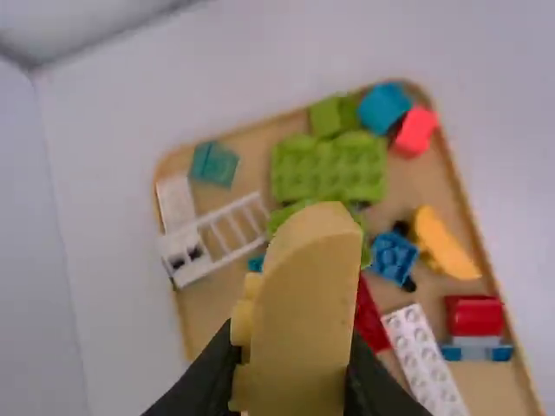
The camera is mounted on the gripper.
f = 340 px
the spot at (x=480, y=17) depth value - 29.7 centimeters
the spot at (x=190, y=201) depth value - 32.2 centimeters
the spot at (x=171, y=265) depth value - 27.3 centimeters
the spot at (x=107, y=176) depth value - 35.8 centimeters
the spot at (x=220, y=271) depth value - 31.6 centimeters
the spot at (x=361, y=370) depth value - 6.3 centimeters
